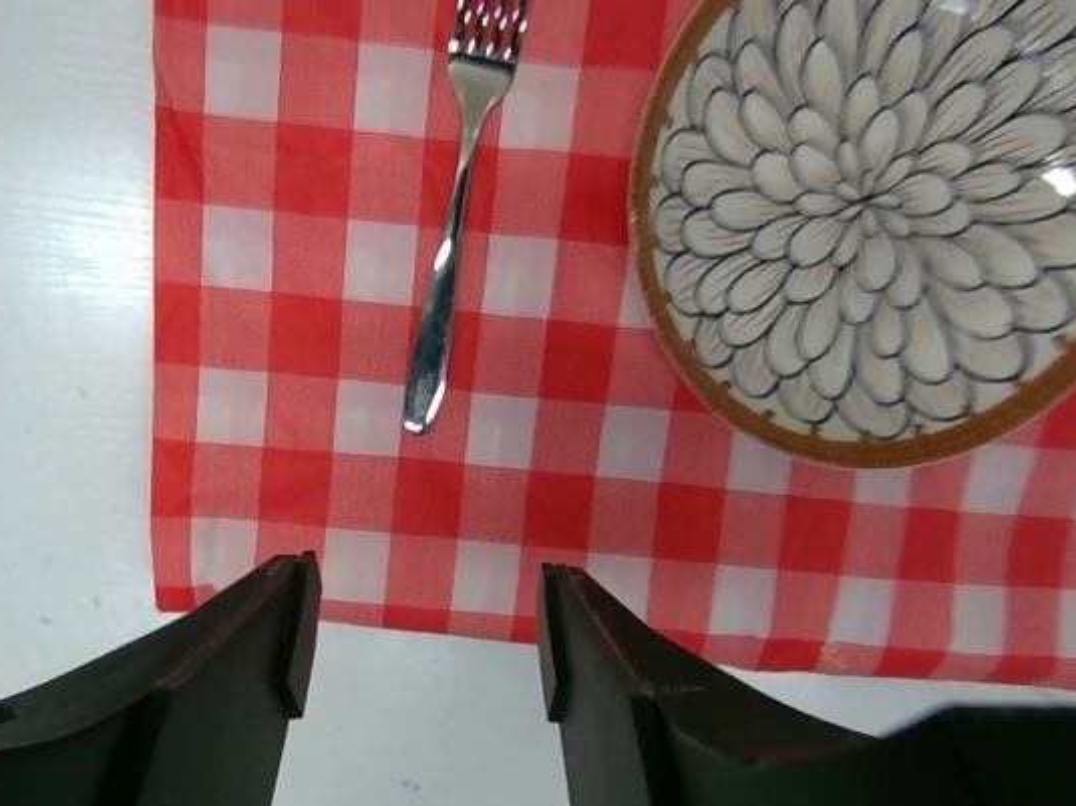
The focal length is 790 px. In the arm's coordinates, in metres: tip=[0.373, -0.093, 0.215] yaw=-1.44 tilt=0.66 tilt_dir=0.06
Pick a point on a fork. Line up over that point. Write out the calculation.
Fork: pixel (487, 35)
Where the gripper would land: (417, 430)
Offset right in the image ≈ 0.027 m
Offset up in the image ≈ 0.153 m
Image right, in the arm's axes = (cos(yaw), sin(yaw)) = (cos(-1.44), sin(-1.44)) = (0.130, -0.991)
Image up, in the arm's axes = (-sin(yaw), cos(yaw)) = (0.991, 0.130)
Move = offset right × image right + offset up × image up = 0.027 × (0.130, -0.991) + 0.153 × (0.991, 0.130) = (0.155, -0.007) m
New position = tip + move = (0.373, -0.093) + (0.155, -0.007) = (0.528, -0.100) m
Distance to move = √(0.155² + (-0.007)²) = 0.155 m
Already lined up (within 0.02 m)? 0.155 ≥ 0.02, so no
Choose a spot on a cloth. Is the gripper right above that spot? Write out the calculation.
Cloth: pixel (304, 111)
Where the gripper would land: (417, 430)
Offset right in the image ≈ -0.043 m
Offset up in the image ≈ 0.126 m
Image right, in the arm's axes = (cos(yaw), sin(yaw)) = (cos(-1.44), sin(-1.44)) = (0.130, -0.991)
Image up, in the arm's axes = (-sin(yaw), cos(yaw)) = (0.991, 0.130)
Move = offset right × image right + offset up × image up = -0.043 × (0.130, -0.991) + 0.126 × (0.991, 0.130) = (0.119, 0.059) m
New position = tip + move = (0.373, -0.093) + (0.119, 0.059) = (0.492, -0.034) m
Distance to move = √(0.119² + 0.059²) = 0.133 m
Lined up (within 0.02 m)? 0.133 ≥ 0.02, so no
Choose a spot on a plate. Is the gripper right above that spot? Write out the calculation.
Plate: pixel (863, 189)
Where the gripper would land: (417, 430)
Offset right in the image ≈ 0.178 m
Offset up in the image ≈ 0.100 m
Image right, in the arm's axes = (cos(yaw), sin(yaw)) = (cos(-1.44), sin(-1.44)) = (0.130, -0.991)
Image up, in the arm's axes = (-sin(yaw), cos(yaw)) = (0.991, 0.130)
Move = offset right × image right + offset up × image up = 0.178 × (0.130, -0.991) + 0.100 × (0.991, 0.130) = (0.122, -0.163) m
New position = tip + move = (0.373, -0.093) + (0.122, -0.163) = (0.495, -0.256) m
Distance to move = √(0.122² + (-0.163)²) = 0.204 m
Lined up (within 0.02 m)? 0.204 ≥ 0.02, so no
